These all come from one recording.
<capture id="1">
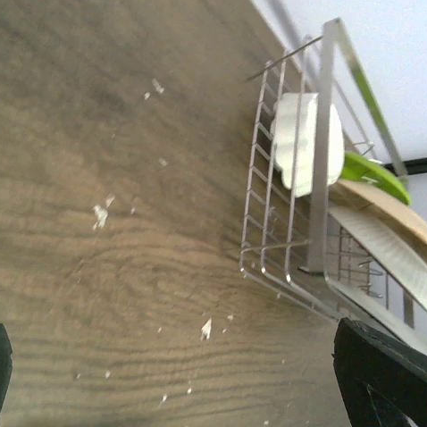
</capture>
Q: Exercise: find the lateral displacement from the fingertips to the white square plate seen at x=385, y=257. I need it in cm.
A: right 25.1 cm
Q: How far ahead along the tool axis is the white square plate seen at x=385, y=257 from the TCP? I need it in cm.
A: about 27.6 cm
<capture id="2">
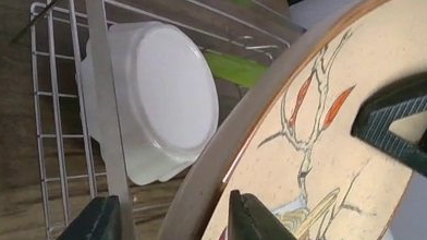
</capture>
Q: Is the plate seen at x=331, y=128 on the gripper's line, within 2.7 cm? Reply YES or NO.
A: NO
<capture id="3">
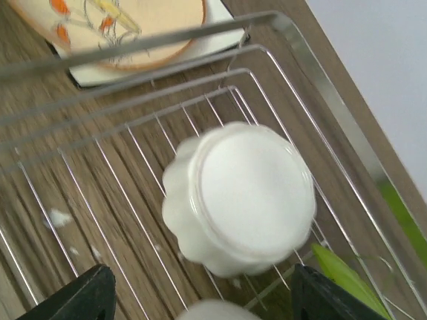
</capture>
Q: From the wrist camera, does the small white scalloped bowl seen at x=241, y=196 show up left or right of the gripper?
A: right
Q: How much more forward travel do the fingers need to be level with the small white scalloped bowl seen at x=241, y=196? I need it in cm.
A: about 13.0 cm
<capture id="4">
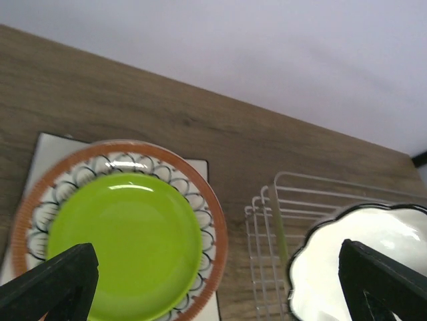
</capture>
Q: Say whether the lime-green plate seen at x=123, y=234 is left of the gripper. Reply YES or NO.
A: YES
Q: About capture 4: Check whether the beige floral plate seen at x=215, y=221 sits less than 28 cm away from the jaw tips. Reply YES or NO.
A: YES
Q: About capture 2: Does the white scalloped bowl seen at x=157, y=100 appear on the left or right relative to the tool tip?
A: left
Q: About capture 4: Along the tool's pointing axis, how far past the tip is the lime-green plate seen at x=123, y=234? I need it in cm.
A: about 14.6 cm
